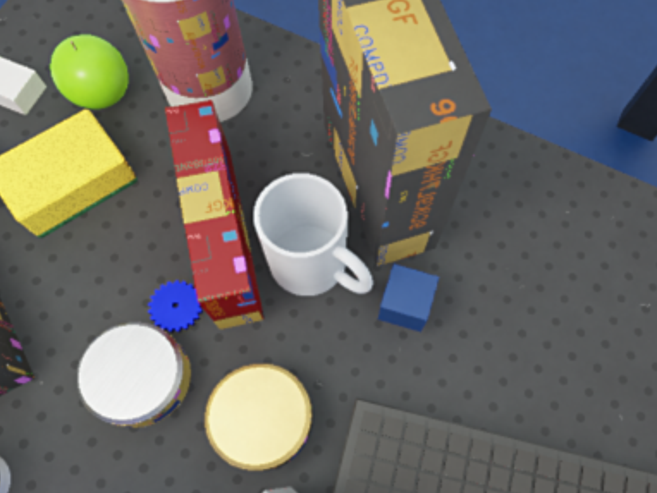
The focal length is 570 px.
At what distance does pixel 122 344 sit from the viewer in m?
0.480

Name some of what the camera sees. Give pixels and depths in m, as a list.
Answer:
- can (133, 375): 0.469 m

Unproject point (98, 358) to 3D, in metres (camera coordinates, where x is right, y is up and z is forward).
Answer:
(-0.187, -0.092, 0.476)

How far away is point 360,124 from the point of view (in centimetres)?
43.0

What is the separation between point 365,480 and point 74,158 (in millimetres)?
383

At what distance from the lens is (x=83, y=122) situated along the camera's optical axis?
21.94 inches

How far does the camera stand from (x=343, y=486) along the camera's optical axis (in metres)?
0.450

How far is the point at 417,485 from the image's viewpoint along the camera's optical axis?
0.448m

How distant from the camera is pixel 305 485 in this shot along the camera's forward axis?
46.4 cm

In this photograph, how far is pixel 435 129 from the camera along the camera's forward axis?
1.134ft

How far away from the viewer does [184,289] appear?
52.7 centimetres

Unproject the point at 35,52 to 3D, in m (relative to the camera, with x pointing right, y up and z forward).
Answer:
(-0.303, 0.200, 0.640)
